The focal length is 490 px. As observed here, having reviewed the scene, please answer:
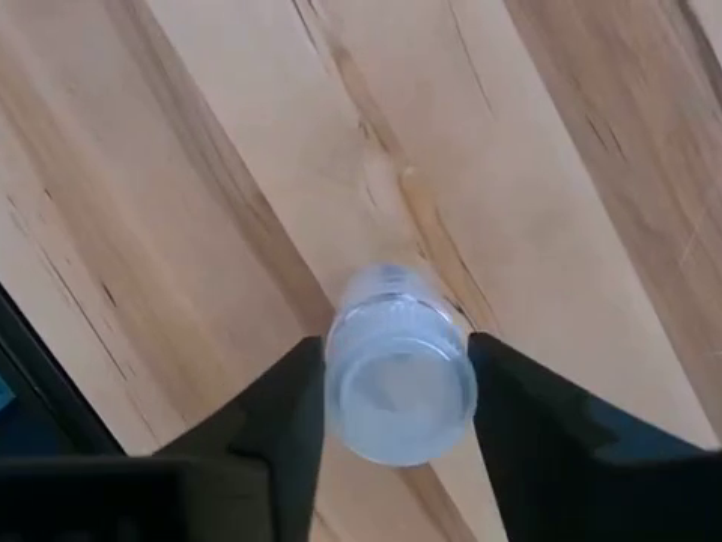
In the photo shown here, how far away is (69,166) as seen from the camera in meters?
0.153

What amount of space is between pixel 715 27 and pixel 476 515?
171 mm

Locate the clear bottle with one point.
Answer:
[399, 375]

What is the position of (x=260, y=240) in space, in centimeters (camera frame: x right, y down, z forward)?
(-3.2, -1.0, 15.5)

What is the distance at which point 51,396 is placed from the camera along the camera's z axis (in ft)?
0.547

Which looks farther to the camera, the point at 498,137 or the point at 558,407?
the point at 498,137

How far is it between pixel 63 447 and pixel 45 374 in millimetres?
29

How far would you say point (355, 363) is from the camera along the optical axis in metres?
0.089

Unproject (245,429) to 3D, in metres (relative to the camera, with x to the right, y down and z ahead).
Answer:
(-0.015, 0.021, 0.064)

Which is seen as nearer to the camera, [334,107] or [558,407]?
[558,407]

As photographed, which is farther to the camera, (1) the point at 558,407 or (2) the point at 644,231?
(2) the point at 644,231

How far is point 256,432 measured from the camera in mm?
63

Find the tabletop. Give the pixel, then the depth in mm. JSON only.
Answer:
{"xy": [542, 151], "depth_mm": 145}

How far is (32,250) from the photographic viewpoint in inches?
6.28

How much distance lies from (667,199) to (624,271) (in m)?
0.024

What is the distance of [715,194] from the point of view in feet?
0.477

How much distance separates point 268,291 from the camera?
0.159 metres

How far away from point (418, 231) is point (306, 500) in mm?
91

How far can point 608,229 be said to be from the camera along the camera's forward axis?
14.9 cm
